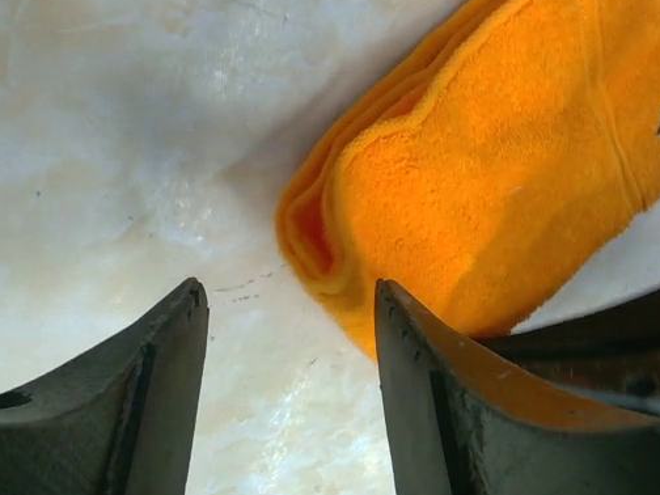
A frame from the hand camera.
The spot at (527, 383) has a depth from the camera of 8.8 cm.
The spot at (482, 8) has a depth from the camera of 17.5 cm.
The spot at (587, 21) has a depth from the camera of 18.4 cm.
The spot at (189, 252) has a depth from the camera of 17.3 cm.
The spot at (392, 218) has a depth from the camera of 18.6 cm.
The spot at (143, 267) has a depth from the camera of 16.8 cm.
